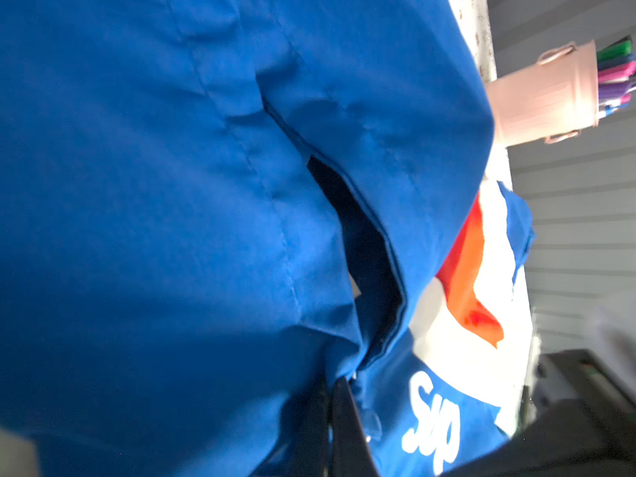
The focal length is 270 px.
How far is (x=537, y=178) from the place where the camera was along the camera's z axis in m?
0.523

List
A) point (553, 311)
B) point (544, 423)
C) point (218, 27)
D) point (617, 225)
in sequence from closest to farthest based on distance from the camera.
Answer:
point (218, 27) → point (544, 423) → point (617, 225) → point (553, 311)

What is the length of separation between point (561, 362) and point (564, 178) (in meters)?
0.530

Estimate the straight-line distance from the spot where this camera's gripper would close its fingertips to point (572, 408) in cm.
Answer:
11.9

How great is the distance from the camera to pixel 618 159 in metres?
0.441

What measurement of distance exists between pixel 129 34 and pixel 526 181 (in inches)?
26.64

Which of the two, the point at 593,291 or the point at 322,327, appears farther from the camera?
the point at 593,291

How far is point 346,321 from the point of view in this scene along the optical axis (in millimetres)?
98

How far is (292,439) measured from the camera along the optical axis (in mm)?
87

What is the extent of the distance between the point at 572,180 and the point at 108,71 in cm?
68.8

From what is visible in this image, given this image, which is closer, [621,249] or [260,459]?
[260,459]

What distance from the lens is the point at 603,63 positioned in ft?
0.952

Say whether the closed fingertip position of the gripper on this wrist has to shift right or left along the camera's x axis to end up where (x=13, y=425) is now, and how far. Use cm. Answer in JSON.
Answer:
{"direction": "left", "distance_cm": 7.4}

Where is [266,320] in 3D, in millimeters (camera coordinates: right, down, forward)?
(-16, 25, 86)

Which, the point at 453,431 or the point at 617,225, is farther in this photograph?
the point at 617,225

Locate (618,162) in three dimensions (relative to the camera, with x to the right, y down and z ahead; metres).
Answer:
(0.523, -0.124, 0.441)

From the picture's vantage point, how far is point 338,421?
7.1 centimetres

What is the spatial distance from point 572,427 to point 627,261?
61.0 cm

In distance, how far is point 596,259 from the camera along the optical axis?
516 millimetres

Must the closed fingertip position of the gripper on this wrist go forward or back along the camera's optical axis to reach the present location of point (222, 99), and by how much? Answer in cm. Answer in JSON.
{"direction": "back", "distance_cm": 1.8}

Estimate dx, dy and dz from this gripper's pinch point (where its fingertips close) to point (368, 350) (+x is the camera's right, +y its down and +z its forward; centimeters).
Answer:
(1.7, -0.6, 1.7)

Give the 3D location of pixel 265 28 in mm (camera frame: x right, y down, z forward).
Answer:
(-17, -66, 90)

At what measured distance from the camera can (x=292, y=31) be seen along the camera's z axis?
0.093 meters

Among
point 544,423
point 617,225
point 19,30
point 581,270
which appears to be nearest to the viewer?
point 19,30

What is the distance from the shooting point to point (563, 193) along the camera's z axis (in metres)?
0.507

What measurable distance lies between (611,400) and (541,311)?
665mm

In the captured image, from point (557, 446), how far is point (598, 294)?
0.651 meters
